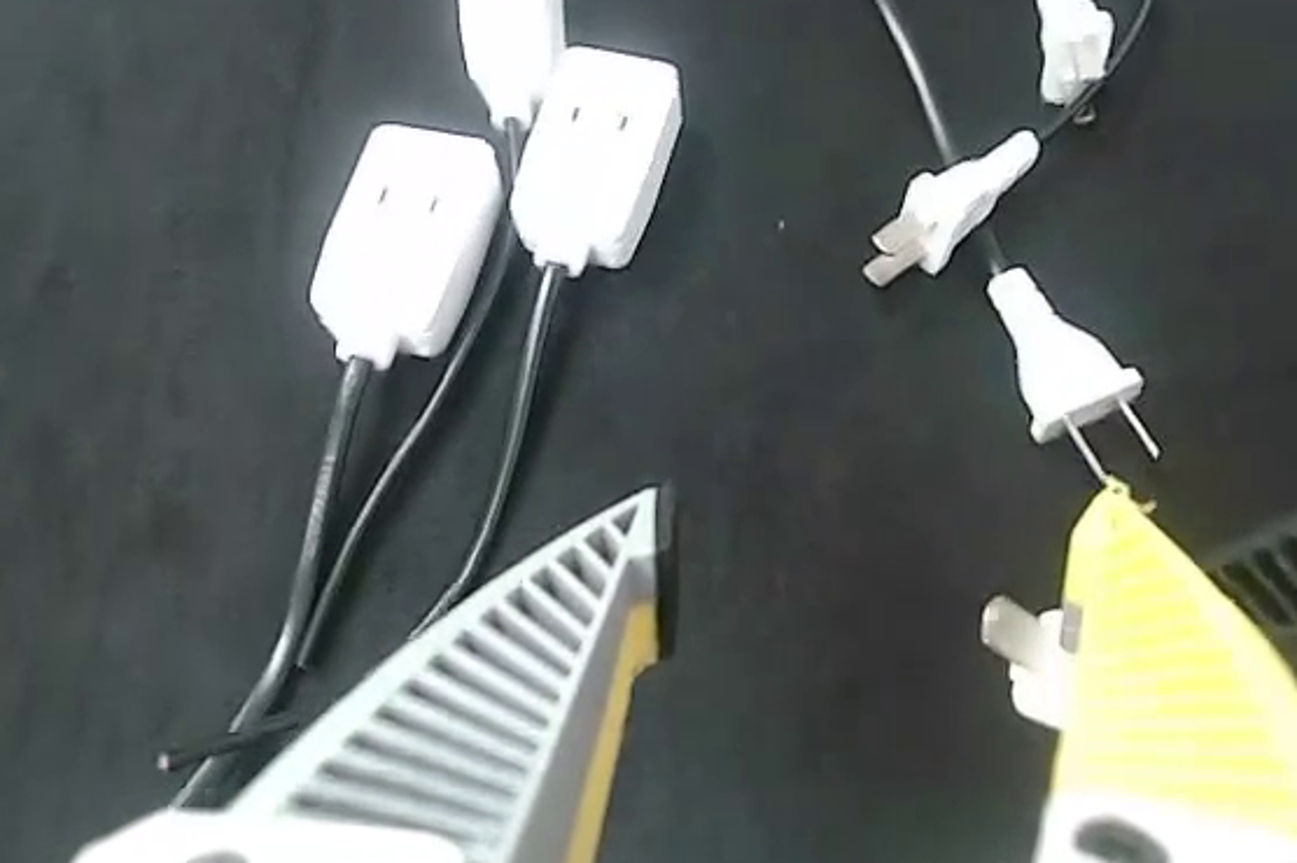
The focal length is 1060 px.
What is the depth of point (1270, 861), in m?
0.074
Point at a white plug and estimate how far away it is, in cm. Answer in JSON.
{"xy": [416, 213], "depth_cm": 23.3}
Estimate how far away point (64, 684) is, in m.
0.208
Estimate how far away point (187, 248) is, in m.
0.250
